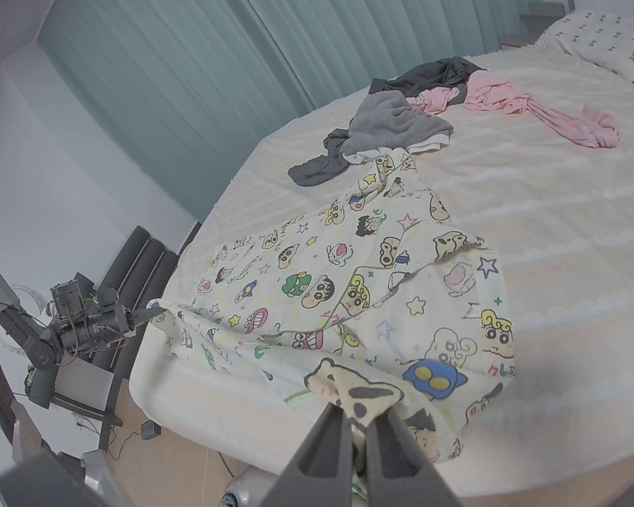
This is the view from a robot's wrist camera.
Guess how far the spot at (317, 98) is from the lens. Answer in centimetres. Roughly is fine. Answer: 135 cm
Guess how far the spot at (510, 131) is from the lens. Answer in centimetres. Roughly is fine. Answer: 31 cm
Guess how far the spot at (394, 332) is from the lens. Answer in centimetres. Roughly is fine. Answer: 22 cm
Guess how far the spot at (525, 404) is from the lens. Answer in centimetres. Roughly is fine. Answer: 11 cm
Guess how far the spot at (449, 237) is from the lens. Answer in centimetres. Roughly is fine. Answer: 23 cm
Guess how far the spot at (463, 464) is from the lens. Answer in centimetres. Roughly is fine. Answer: 11 cm
